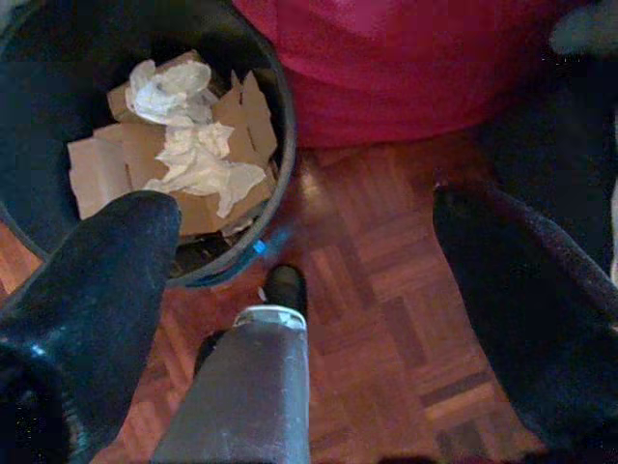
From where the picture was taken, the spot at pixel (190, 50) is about 44.8 centimetres away.
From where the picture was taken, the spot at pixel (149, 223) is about 8.3 centimetres away.
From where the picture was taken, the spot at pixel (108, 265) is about 6.7 centimetres away.
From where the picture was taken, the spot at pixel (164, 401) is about 64.1 centimetres away.
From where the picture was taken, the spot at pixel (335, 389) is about 64.2 centimetres away.
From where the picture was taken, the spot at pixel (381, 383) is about 63.8 centimetres away.
